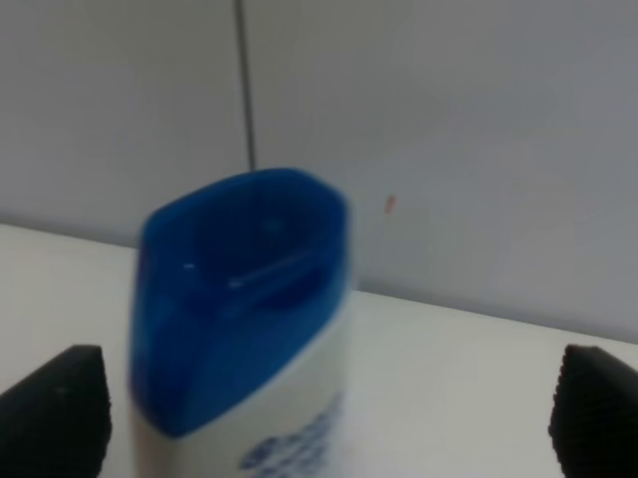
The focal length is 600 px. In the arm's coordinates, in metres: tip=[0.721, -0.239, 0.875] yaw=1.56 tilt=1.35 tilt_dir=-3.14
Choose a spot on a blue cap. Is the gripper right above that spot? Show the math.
Blue cap: at (240, 289)
Spot straight below the gripper: below the image
Offset right in the image ≈ -0.052 m
Offset up in the image ≈ 0.181 m
Image right, in the arm's axes = (cos(yaw), sin(yaw)) = (cos(1.56), sin(1.56)) = (0.011, 1.000)
Image up, in the arm's axes = (-sin(yaw), cos(yaw)) = (-1.000, 0.011)
Move = offset right · image right + offset up · image up = -0.052 · (0.011, 1.000) + 0.181 · (-1.000, 0.011) = (-0.182, -0.050) m
Goal = tip + move = (0.721, -0.239) + (-0.182, -0.050) = (0.539, -0.289) m
Distance to move = √((-0.182)² + (-0.050)²) = 0.189 m
Lined up (within 0.02 m)? 0.189 ≥ 0.02, so no
